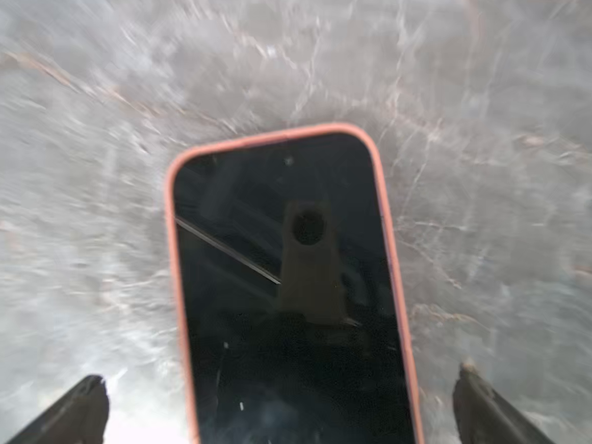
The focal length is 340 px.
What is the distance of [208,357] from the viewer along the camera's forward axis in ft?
0.39

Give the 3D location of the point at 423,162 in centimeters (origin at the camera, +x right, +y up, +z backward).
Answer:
(4.4, 2.0, -12.2)

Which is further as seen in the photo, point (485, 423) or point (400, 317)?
point (400, 317)

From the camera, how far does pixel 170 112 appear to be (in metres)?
0.12

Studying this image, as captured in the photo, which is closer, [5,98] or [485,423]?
[485,423]

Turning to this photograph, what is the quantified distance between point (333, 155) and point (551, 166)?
0.07 m

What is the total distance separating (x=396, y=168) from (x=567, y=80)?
2.59 inches

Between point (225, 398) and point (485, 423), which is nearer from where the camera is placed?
point (485, 423)

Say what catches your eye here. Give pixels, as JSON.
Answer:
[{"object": "pink phone case", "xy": [268, 136]}]

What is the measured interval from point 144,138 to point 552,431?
0.548 feet

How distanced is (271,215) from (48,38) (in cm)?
10.7

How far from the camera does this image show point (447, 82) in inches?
4.84

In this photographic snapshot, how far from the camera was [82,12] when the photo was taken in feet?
0.41

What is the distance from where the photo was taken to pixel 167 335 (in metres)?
0.12

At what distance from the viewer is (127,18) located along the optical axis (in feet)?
0.41

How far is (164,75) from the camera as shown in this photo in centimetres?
12.3

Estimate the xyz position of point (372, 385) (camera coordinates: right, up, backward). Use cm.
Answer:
(2.5, -4.9, -11.7)

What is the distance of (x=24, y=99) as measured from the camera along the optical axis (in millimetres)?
123
